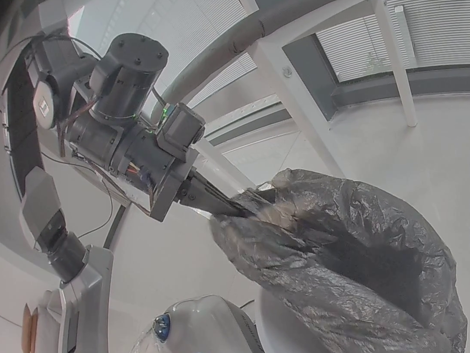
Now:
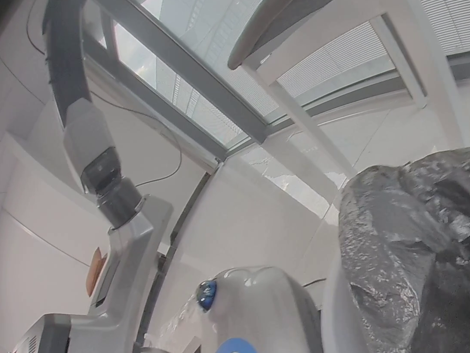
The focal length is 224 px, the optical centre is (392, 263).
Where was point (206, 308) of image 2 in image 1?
[164, 338]
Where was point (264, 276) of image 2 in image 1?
[205, 303]
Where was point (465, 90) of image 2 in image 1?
[364, 113]
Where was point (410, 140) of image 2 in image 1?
[316, 165]
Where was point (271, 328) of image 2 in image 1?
[220, 340]
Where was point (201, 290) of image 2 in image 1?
[157, 324]
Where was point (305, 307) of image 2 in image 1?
[243, 322]
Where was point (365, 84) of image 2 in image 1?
[274, 109]
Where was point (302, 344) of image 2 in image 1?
[245, 347]
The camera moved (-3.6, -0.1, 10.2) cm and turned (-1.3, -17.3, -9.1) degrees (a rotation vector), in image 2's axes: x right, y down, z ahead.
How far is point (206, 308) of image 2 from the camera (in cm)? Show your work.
Match in image 1: (164, 338)
Lens distortion: too large to triangulate
Depth by eye ≈ 24.6 cm
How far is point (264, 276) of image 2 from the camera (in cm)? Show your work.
Match in image 1: (205, 303)
Lens distortion: too large to triangulate
Depth by eye ≈ 27.2 cm
